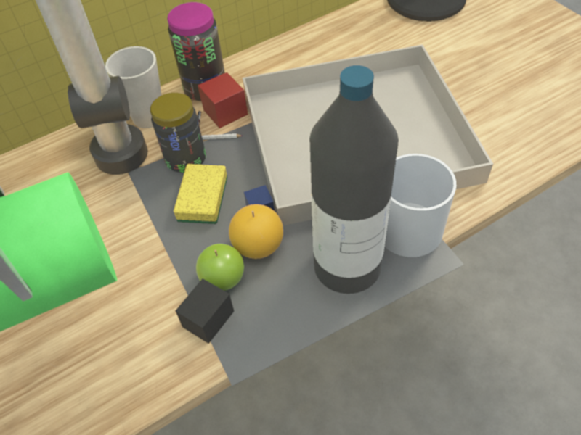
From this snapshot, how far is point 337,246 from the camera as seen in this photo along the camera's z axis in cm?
65.5

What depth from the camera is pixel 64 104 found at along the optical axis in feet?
3.84

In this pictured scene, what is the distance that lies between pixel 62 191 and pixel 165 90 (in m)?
0.62

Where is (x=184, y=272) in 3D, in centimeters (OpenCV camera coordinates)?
(-13.9, 7.2, 76.8)

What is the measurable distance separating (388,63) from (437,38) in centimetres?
13.1

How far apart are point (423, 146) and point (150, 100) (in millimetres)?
421

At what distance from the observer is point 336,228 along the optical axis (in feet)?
2.06

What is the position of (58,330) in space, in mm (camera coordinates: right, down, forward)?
(-290, 141, 726)

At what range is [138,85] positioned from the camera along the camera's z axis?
0.86 meters

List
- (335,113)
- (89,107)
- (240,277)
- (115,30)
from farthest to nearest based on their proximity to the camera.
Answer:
1. (115,30)
2. (89,107)
3. (240,277)
4. (335,113)

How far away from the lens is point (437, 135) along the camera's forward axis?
0.89 metres

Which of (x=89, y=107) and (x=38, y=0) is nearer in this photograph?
(x=38, y=0)

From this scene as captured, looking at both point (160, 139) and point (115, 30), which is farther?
point (115, 30)

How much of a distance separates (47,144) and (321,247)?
1.679 feet

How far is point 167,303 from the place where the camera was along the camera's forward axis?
74.2 cm

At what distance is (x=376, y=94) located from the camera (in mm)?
952

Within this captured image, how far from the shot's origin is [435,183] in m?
0.76

